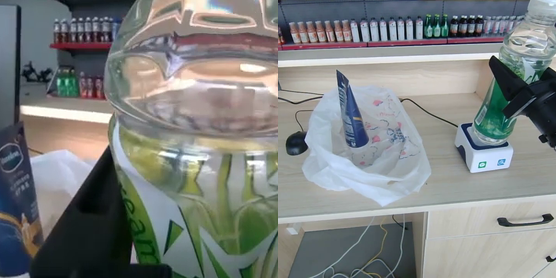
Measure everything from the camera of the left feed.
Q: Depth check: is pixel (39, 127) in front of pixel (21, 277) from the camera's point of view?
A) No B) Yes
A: A
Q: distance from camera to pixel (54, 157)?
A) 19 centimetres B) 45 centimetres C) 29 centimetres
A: B
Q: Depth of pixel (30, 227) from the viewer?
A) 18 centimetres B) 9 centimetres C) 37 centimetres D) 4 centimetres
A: C
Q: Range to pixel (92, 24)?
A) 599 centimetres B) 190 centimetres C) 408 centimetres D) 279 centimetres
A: B
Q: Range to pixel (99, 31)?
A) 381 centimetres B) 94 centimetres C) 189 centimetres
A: C
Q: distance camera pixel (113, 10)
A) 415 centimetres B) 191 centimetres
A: B
